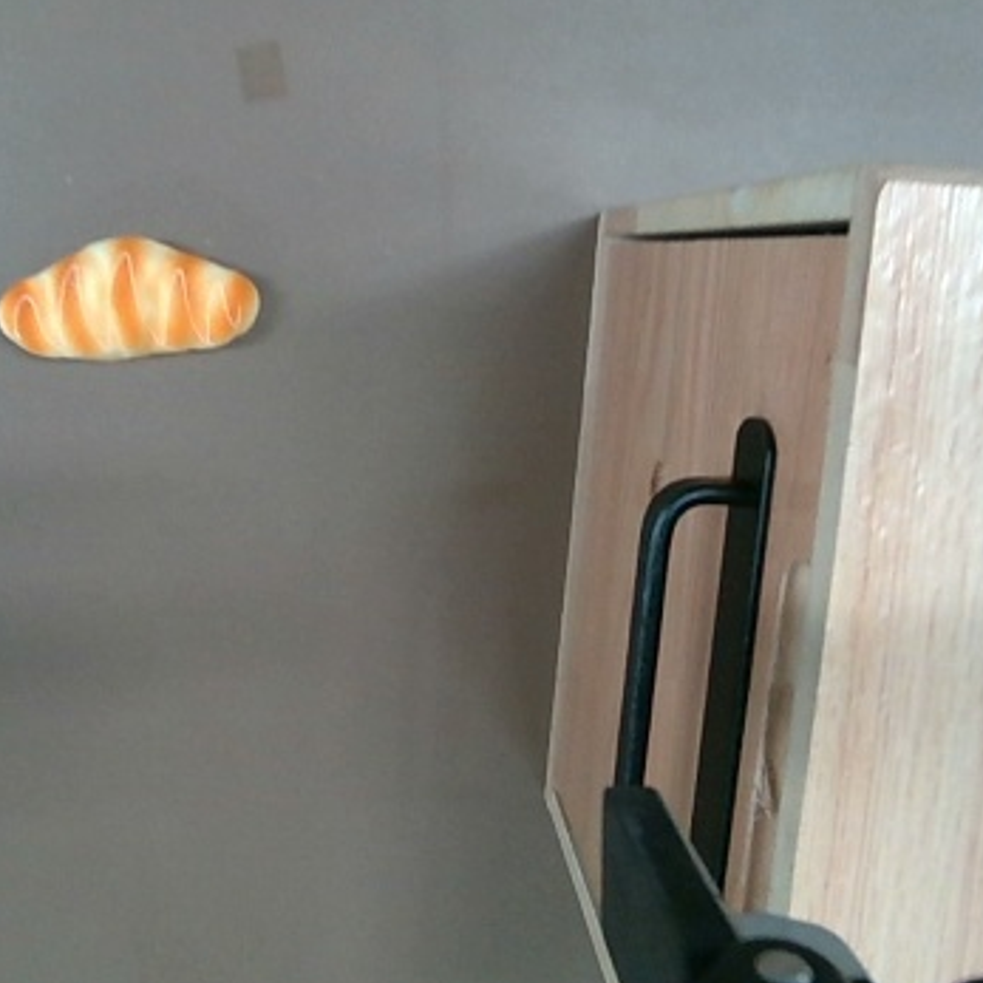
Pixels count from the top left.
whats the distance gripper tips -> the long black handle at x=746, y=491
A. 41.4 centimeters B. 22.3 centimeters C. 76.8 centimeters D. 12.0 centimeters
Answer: B.
